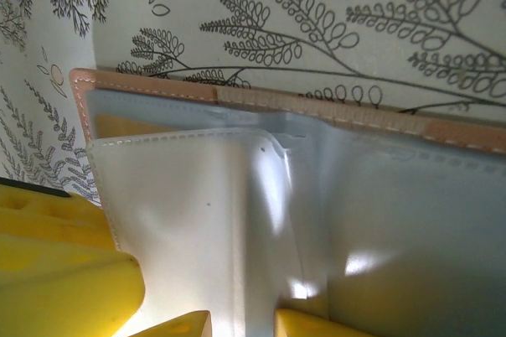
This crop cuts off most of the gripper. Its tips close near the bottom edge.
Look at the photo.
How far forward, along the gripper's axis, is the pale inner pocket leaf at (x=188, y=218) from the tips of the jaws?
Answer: 0.013 meters
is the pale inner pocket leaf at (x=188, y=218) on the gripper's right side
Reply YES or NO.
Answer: NO
